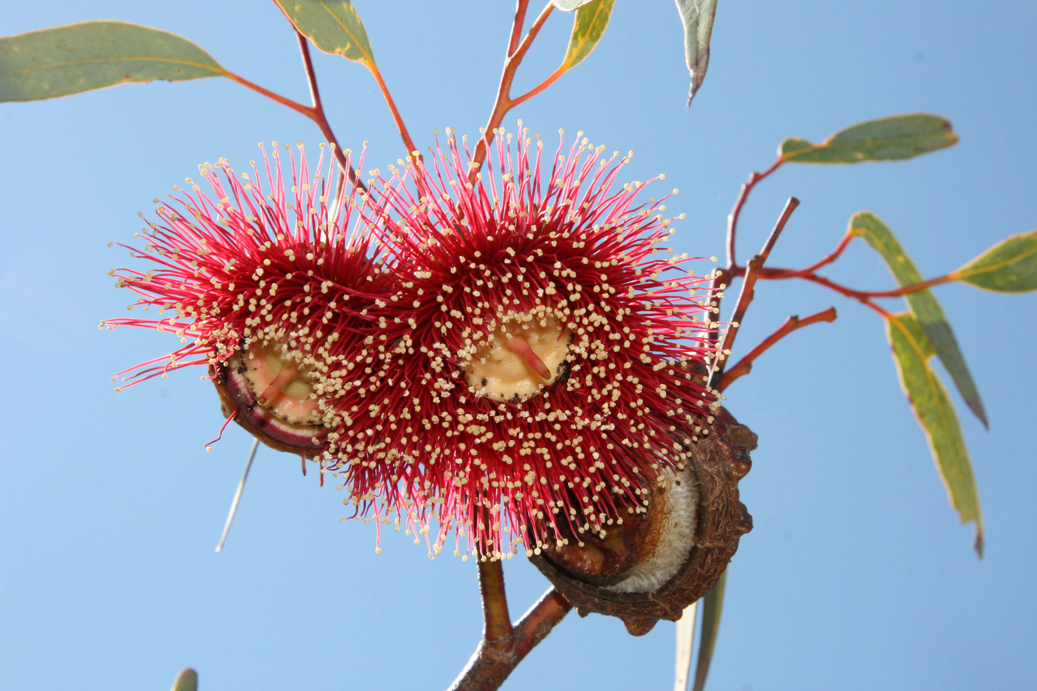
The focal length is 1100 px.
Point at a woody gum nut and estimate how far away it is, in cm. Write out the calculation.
Pixel: (664, 539)
Endpoints: (581, 615), (755, 445)
Apparent size = sqrt((755 - 581)^2 + (615 - 445)^2) = 243 px
True size ≈ 4.6 cm
Distance = focal length * true size / apparent size = 1100 * 4.6 / 243 = 20.8 cm
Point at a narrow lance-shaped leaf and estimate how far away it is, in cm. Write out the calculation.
Pixel: (935, 416)
Endpoints: (898, 314), (981, 554)
Apparent size = sqrt((981 - 898)^2 + (554 - 314)^2) = 254 px
True size ≈ 5.5 cm
Distance = focal length * true size / apparent size = 1100 * 5.5 / 254 = 23.8 cm
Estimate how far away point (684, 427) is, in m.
0.201
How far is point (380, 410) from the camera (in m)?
0.191
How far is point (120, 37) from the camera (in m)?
0.202
